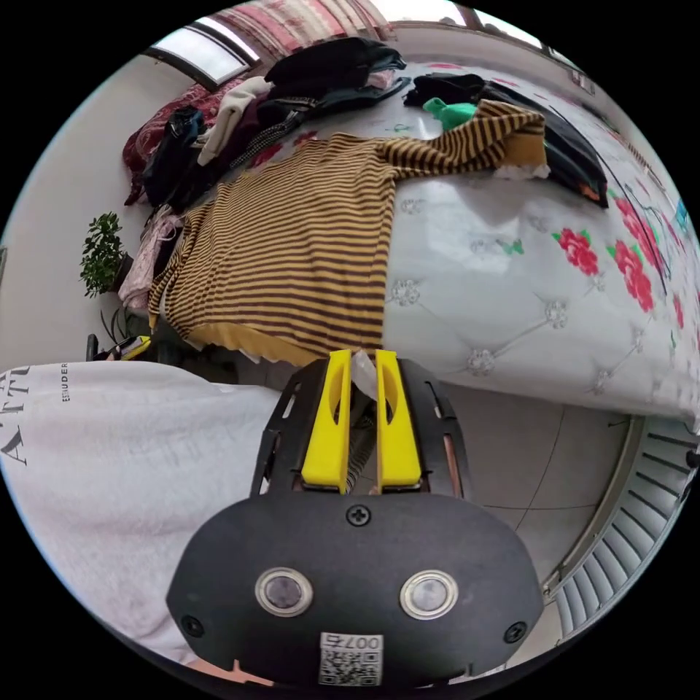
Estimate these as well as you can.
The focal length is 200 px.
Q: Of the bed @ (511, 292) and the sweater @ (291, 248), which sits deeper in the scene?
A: The sweater.
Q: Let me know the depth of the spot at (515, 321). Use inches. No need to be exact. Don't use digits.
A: Six inches.
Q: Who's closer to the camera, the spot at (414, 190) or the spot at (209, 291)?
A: The spot at (414, 190).
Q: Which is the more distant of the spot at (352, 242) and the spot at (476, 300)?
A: The spot at (352, 242).
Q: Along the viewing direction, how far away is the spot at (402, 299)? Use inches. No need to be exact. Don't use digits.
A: Eight inches.
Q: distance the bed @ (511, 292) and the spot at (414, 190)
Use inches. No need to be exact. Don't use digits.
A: Seven inches.
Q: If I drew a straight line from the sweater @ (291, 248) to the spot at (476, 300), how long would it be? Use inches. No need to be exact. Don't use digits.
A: Nine inches.
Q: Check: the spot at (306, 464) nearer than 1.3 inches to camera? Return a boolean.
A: False
